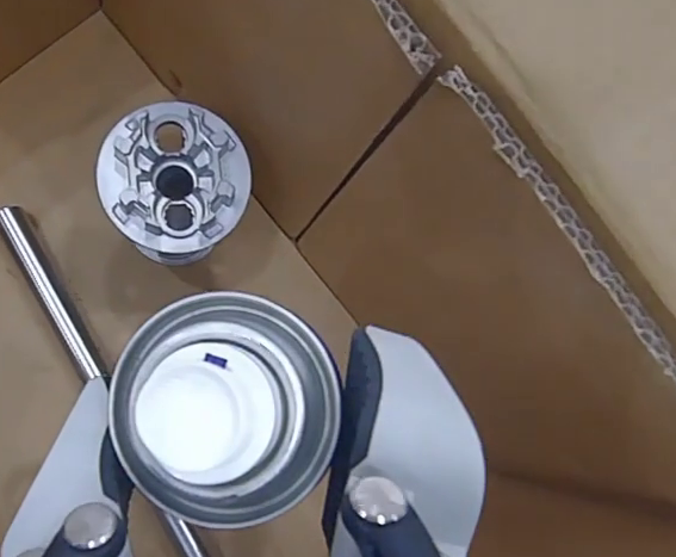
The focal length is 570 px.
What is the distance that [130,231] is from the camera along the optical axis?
216 millimetres

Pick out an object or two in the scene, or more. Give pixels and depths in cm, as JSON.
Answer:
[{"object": "rod", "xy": [44, 274], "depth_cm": 24.0}, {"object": "upright can", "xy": [222, 425], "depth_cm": 8.8}]

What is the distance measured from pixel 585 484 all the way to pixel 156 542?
0.182 meters

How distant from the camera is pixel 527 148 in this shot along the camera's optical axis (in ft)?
0.473

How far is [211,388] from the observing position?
8.9cm

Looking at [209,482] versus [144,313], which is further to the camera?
[144,313]

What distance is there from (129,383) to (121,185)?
0.471 feet

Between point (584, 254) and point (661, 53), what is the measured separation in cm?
4.5

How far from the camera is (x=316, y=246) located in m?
0.268

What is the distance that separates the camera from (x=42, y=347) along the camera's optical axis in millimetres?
246

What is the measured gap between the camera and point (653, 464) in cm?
17.3

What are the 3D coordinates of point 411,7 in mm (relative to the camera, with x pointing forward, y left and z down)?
(143, -17, -62)

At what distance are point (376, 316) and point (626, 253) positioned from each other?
135 millimetres

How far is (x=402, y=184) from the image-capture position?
0.608ft

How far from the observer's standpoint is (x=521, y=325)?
183 mm

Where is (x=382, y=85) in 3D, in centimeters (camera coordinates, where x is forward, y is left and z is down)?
(16.3, -1.1, -5.0)

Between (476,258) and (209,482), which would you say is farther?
(476,258)

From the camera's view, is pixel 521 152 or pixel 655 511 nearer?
pixel 521 152
